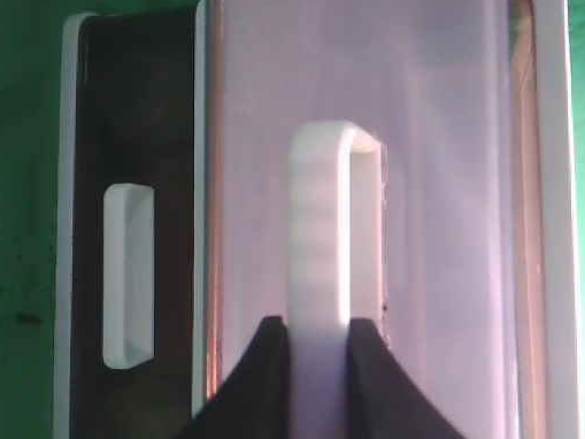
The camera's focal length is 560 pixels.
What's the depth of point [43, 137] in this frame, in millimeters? 337
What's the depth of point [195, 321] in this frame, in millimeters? 314
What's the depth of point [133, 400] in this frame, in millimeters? 330
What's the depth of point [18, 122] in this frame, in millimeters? 319
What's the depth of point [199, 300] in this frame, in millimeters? 314
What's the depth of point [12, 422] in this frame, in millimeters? 312
